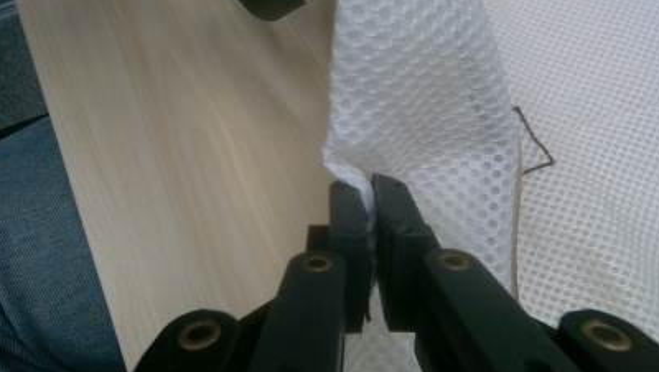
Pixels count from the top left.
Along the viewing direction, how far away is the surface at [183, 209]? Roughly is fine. 17 cm
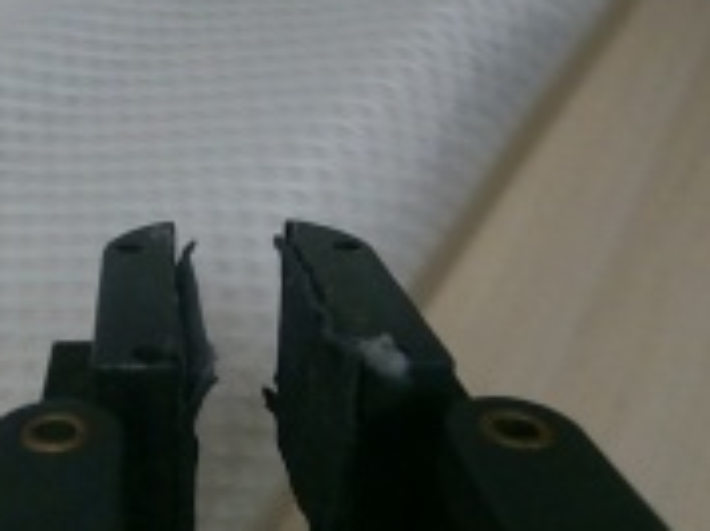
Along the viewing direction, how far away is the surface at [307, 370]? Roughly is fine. 9 cm
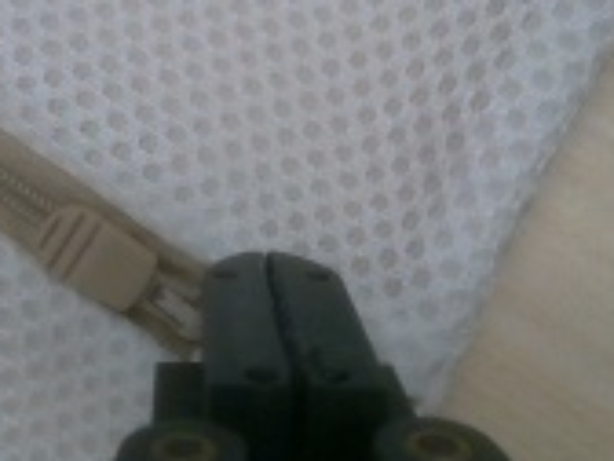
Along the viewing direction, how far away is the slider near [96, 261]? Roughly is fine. 10 cm
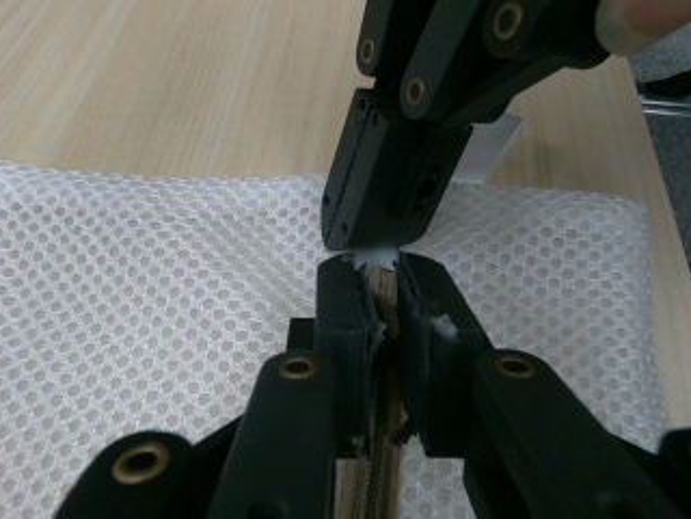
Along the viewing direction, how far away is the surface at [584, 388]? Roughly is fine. 11 cm
